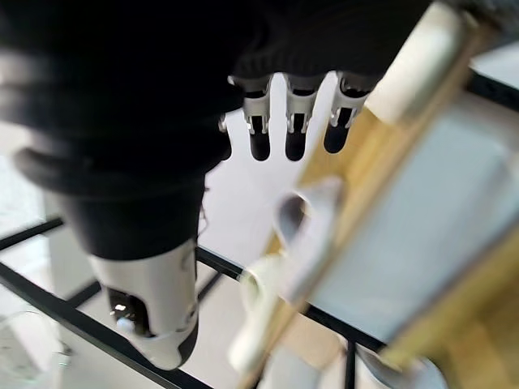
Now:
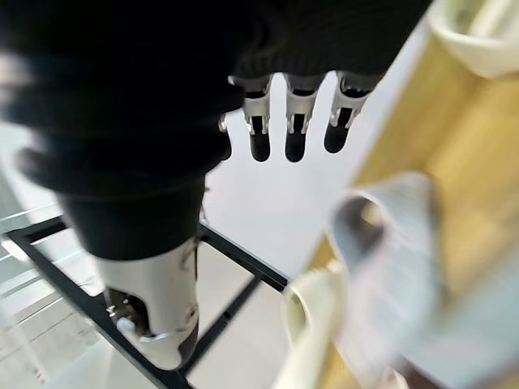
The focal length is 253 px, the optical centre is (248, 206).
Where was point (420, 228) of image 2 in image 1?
[328, 213]
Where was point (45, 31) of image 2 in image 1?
on the gripper
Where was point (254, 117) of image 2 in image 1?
on the gripper
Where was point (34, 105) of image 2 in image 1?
on the gripper
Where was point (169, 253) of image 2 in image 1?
on the gripper
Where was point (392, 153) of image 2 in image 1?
[320, 161]
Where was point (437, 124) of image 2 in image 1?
[349, 140]
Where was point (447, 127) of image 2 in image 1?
[356, 143]
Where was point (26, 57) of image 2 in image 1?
on the gripper
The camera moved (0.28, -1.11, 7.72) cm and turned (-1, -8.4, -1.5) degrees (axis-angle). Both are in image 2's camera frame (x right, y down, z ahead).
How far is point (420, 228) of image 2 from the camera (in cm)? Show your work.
Match in image 1: (328, 213)
Lens distortion: small
Corrected for the turn = (328, 213) rotated by (1, 8.4, 1.5) degrees = (371, 212)
Disparity in x = 371 - 420 = -49 px
Pixels from centre = 371 - 248 = 123 px
Depth = (focal length * move right - pixels from centre * move ahead) / disparity = (253 * 0.28 - 123 * 7.72) / (-49) = (70.84 - 949.56) / (-49) = -878.72 / (-49) = 17.9 cm
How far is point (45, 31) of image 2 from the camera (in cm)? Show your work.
Match in image 1: it moves with the camera, so can't triangulate
Depth by eye ≈ 3.6 cm
